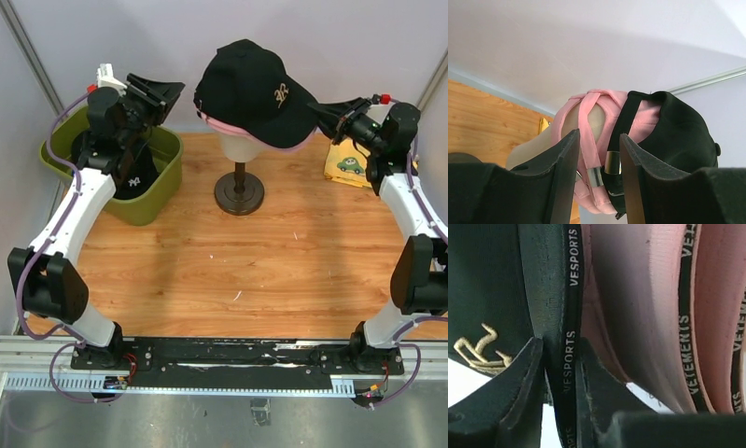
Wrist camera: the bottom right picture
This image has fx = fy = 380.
Euclidean the pink cap at (658, 251)–the surface at (682, 332): 3.0 cm
point-to-point distance the surface at (678, 281)–the surface at (528, 294): 6.1 cm
range to the surface at (734, 365): 14.0 cm
the surface at (528, 294) distance to camera: 15.4 cm
sensor-to-pink cap at (658, 251) distance: 13.5 cm
camera-to-surface at (708, 364) distance: 14.5 cm
the surface at (682, 332) camera depth: 13.5 cm
